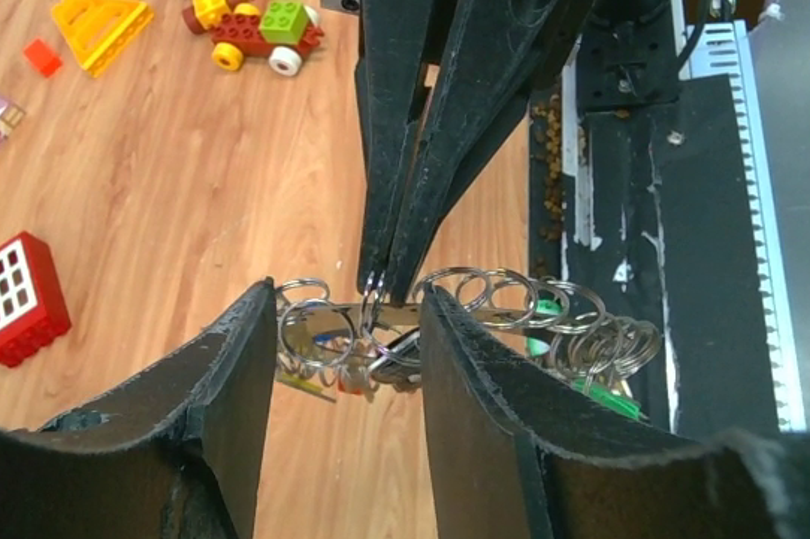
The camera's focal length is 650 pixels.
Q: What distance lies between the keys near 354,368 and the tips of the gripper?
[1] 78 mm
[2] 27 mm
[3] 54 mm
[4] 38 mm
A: [4]
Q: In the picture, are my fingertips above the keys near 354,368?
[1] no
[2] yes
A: [2]
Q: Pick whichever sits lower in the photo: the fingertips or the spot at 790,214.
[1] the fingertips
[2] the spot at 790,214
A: [1]
